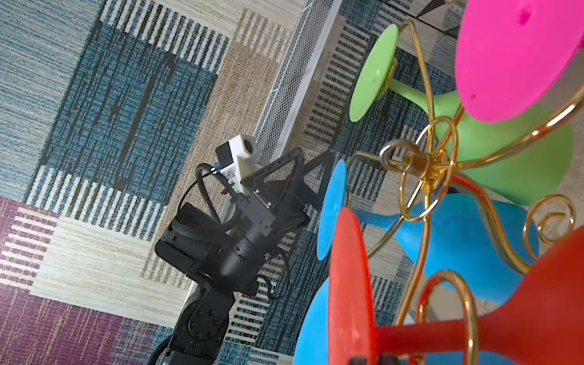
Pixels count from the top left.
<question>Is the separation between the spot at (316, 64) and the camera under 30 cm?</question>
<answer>no</answer>
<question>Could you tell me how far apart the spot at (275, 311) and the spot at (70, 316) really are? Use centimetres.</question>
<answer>36.8</answer>
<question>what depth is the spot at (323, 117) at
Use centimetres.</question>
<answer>83.2</answer>
